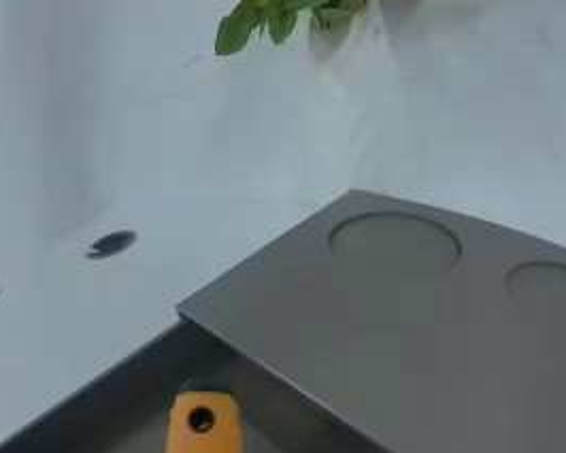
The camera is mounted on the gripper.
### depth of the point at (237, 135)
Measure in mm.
Around 367 mm.

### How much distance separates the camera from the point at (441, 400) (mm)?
The depth is 103 mm.

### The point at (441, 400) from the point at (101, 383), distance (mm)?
Around 153 mm, point to point.

